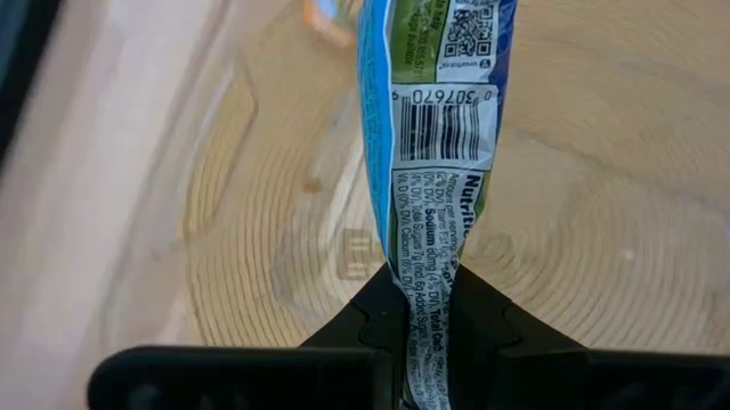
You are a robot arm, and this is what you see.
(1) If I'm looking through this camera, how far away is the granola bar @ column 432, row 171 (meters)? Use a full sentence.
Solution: The granola bar @ column 432, row 171 lies at roughly 0.09 m from the camera.
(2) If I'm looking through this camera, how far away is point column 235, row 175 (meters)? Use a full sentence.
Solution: Point column 235, row 175 lies at roughly 0.23 m from the camera.
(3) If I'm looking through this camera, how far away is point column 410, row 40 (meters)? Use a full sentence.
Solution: Point column 410, row 40 lies at roughly 0.08 m from the camera.
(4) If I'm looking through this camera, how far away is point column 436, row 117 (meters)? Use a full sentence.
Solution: Point column 436, row 117 lies at roughly 0.09 m from the camera.
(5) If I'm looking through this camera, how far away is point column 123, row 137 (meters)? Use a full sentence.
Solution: Point column 123, row 137 lies at roughly 0.24 m from the camera.
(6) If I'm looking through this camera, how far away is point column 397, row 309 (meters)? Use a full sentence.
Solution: Point column 397, row 309 lies at roughly 0.07 m from the camera.
